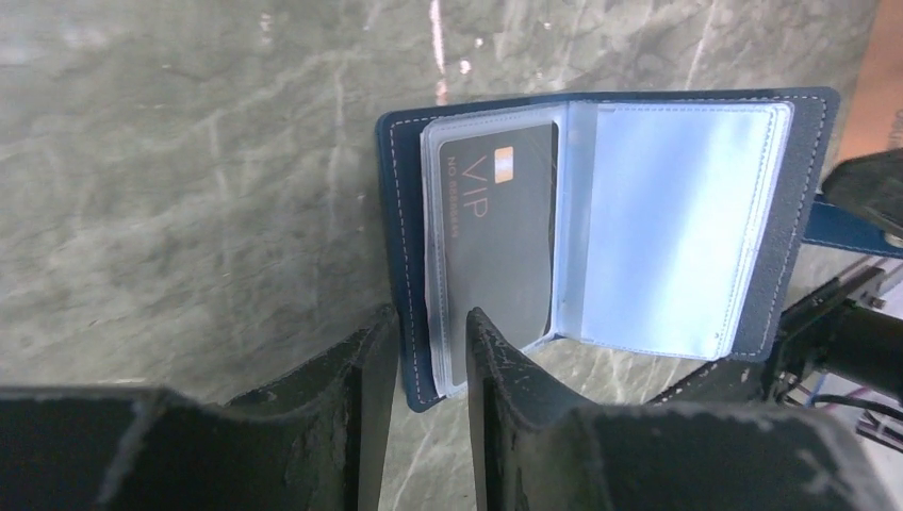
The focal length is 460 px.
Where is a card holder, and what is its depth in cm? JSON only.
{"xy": [606, 229], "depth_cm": 17.2}
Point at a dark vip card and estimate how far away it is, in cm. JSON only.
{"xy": [499, 165], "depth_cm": 15.3}
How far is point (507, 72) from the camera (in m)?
0.152
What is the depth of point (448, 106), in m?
0.144
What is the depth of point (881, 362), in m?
0.355
